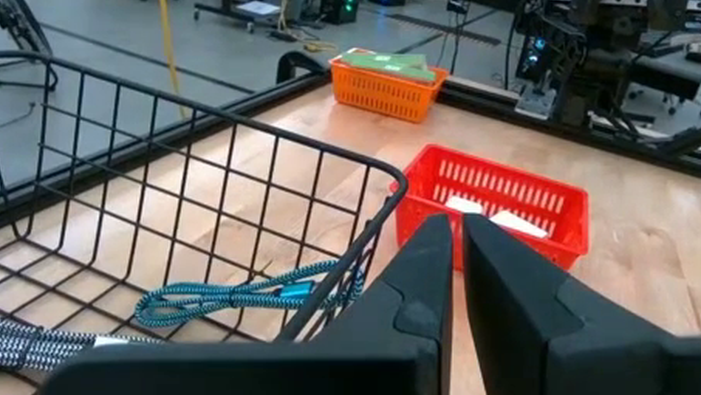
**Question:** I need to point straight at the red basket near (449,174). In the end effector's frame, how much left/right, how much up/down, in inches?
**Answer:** right by 1.2 in, down by 5.4 in

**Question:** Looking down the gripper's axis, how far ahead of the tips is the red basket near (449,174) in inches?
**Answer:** 13.5 in

